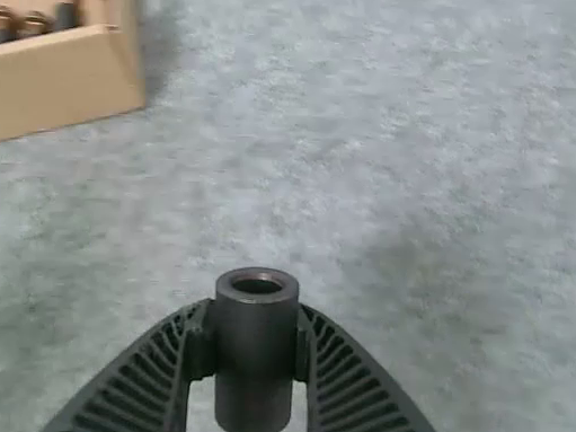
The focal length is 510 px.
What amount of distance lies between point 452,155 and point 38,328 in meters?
0.255

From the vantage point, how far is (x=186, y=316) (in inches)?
5.00

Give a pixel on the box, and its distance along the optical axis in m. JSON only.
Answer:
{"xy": [24, 79], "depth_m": 0.290}

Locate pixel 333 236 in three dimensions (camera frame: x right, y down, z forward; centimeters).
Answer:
(2.5, 1.2, 28.7)

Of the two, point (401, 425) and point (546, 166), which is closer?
point (401, 425)

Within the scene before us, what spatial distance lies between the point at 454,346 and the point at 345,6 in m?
0.244

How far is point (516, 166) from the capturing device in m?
0.300

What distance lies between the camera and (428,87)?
0.330 metres

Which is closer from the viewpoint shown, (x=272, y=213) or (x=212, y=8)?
(x=272, y=213)

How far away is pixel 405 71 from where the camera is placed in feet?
1.106

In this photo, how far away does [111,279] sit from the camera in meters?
0.283

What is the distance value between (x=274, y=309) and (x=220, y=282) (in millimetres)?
18

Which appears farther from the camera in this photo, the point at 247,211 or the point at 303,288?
the point at 247,211

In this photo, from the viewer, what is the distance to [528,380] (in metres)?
0.247

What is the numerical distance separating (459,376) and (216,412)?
157 millimetres

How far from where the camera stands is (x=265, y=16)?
0.366m

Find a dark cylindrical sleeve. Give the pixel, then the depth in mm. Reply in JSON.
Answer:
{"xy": [255, 350], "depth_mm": 122}

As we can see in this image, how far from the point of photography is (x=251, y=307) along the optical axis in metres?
0.119

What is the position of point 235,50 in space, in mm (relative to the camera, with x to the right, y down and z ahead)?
(-36, -114, 354)
